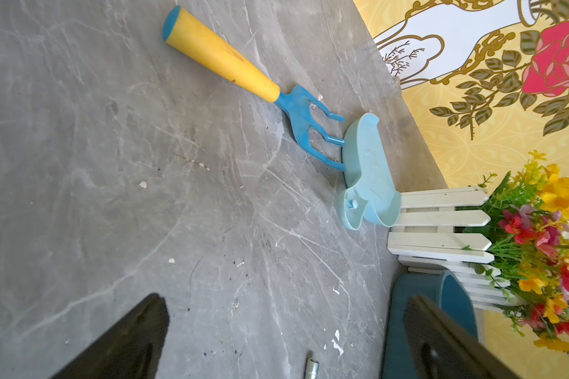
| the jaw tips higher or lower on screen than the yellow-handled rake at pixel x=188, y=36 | lower |
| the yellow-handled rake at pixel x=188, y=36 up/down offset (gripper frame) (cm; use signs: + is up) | 8.5 |
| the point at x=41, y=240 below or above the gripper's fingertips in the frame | above |
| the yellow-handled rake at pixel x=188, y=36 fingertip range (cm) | 17.1 |
